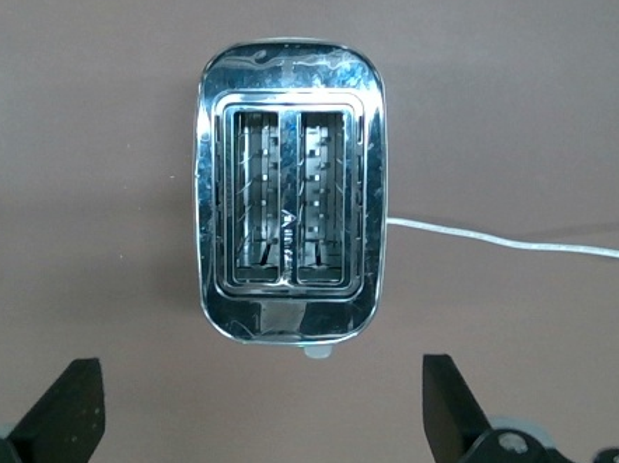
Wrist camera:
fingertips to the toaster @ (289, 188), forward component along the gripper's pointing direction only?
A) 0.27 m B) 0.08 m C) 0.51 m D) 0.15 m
A)
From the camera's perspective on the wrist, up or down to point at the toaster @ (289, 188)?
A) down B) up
B)
